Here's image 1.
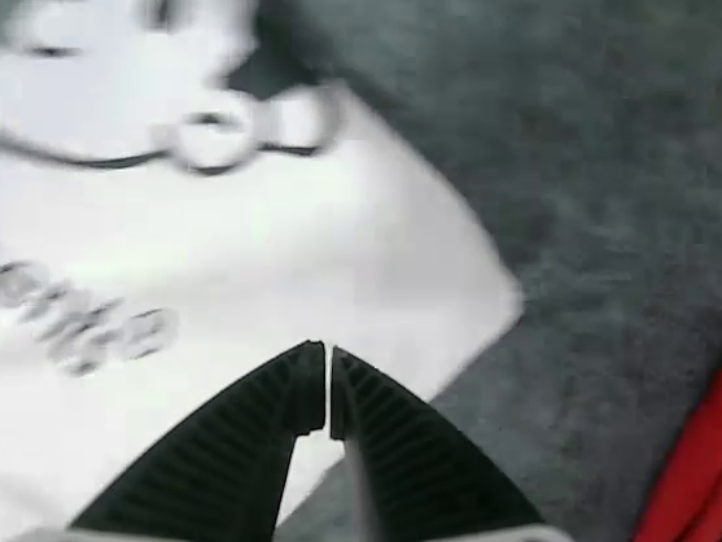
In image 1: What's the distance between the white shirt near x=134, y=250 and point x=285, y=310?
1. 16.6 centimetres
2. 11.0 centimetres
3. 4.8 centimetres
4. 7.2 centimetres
3
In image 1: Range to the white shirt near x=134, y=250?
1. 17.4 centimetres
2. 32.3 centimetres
1
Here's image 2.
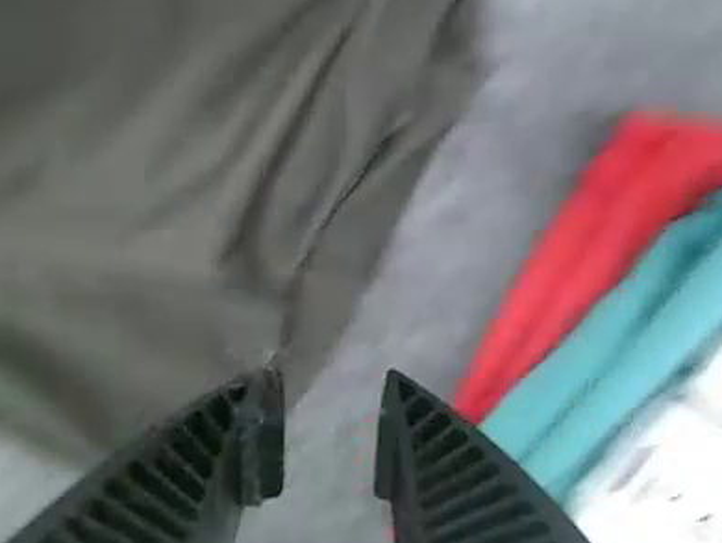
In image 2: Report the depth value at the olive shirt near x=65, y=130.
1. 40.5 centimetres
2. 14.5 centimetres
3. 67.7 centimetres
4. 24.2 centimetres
4
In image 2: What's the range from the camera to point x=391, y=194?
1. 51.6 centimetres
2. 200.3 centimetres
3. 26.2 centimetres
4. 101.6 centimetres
3
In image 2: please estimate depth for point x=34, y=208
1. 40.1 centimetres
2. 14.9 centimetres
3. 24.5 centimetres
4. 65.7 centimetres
3
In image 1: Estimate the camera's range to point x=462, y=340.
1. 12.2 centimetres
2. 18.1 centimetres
2
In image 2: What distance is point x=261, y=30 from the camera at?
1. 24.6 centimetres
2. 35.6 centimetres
1
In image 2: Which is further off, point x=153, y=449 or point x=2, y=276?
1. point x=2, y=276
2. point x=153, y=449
1
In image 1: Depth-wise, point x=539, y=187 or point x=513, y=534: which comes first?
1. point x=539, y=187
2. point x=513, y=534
2
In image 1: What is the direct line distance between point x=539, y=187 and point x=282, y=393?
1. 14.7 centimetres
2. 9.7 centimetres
2
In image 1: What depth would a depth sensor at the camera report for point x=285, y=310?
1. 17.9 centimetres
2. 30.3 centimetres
1
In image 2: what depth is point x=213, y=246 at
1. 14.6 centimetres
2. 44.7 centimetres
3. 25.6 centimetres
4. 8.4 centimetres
3
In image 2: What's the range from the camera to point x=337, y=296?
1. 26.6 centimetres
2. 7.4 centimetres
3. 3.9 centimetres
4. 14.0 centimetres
1
